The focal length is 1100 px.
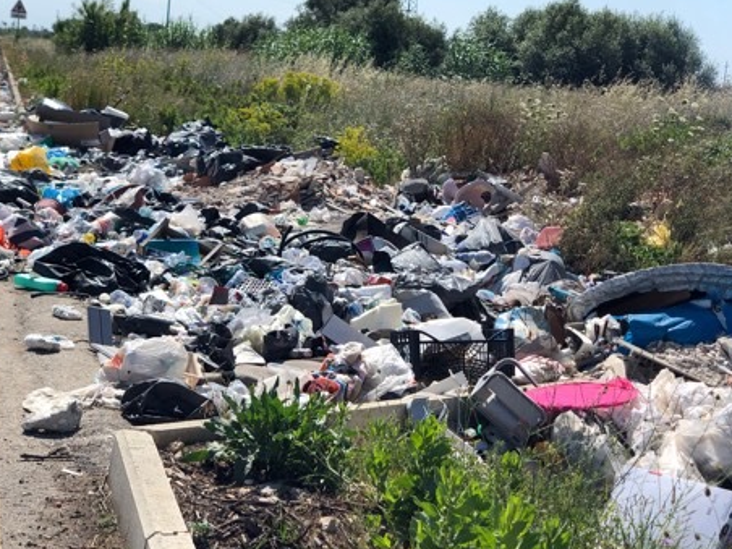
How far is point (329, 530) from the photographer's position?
13.7 feet

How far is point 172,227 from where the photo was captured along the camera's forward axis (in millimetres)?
10461

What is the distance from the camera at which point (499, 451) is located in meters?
5.23

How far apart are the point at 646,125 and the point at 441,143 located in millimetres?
2652

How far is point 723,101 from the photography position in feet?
57.3

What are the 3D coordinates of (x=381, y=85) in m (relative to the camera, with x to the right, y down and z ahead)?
(0.31, -3.83, 22.22)

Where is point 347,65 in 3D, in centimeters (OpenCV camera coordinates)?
(-47, -527, 2773)

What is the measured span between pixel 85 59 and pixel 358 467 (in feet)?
96.8

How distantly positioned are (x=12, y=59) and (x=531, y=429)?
4675 cm

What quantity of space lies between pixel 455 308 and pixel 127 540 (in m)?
4.35

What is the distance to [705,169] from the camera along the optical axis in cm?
1044

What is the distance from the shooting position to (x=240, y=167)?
48.8ft

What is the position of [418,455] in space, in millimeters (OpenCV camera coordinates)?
(191, 657, 3975)

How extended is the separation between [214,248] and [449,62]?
100ft

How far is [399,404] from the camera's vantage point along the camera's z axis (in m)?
5.51

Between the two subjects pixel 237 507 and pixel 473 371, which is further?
pixel 473 371

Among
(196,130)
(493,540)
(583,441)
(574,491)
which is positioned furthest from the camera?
(196,130)

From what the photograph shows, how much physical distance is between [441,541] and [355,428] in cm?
235

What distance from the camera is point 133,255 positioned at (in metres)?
9.67

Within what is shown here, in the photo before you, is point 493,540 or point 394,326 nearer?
point 493,540

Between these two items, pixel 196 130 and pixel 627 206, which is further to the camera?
pixel 196 130

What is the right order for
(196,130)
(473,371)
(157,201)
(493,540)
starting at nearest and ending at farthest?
(493,540) → (473,371) → (157,201) → (196,130)

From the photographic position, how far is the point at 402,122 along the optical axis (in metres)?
15.8
